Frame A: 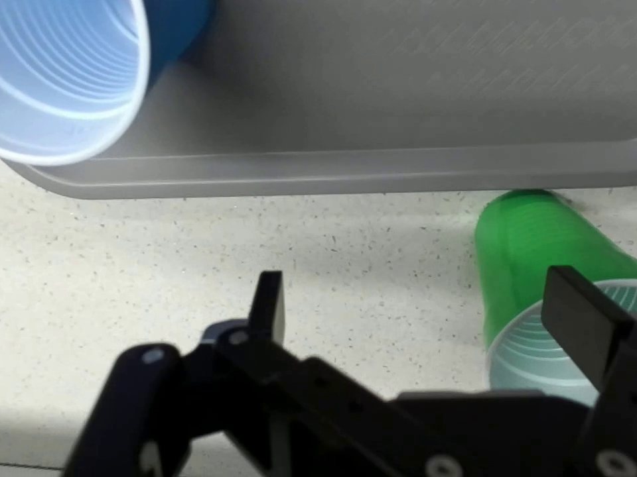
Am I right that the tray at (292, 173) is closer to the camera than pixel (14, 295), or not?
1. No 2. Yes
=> 2.
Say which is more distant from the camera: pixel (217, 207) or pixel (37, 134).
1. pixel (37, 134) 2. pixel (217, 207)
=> 2.
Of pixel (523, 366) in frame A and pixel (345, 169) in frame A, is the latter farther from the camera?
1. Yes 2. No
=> 1.
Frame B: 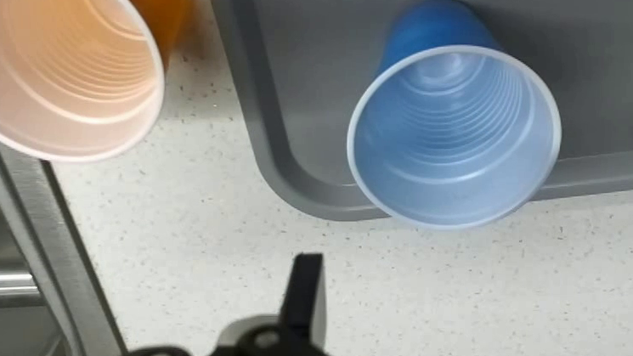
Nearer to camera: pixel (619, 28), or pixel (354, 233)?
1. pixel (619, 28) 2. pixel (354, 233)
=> 1.
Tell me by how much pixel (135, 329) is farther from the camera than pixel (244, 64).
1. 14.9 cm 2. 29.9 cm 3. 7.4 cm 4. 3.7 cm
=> 1.
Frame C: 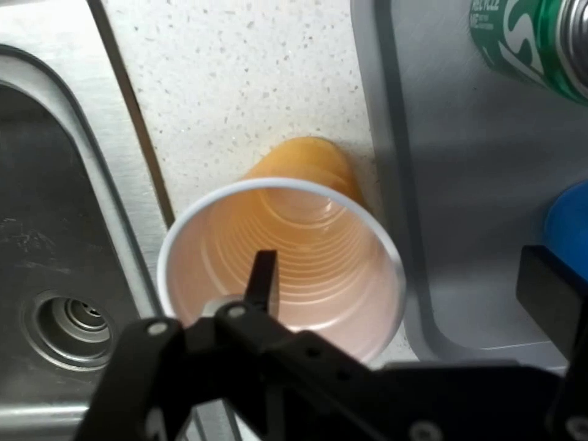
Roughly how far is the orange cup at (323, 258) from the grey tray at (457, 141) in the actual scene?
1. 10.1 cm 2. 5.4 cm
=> 1.
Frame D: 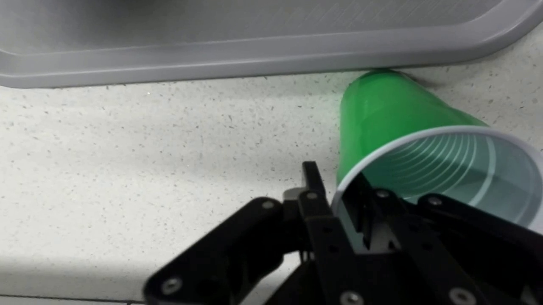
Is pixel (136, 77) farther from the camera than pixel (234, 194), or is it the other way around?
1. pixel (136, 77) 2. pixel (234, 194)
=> 2.
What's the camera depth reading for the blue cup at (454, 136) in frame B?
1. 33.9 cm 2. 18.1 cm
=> 1.
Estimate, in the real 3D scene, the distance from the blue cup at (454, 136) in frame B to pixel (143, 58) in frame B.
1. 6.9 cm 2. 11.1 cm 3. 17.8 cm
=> 3.
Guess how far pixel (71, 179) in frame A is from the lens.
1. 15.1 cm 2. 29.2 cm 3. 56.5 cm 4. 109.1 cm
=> 2.
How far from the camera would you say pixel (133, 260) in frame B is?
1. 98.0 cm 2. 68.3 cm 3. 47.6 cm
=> 3.
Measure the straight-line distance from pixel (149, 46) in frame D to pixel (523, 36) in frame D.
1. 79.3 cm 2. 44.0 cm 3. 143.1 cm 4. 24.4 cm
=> 4.
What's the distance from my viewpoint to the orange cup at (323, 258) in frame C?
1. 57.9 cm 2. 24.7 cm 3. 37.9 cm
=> 2.
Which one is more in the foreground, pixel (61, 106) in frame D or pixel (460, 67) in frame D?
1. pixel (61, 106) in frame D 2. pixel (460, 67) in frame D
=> 2.
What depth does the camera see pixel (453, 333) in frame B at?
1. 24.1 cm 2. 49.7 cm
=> 2.
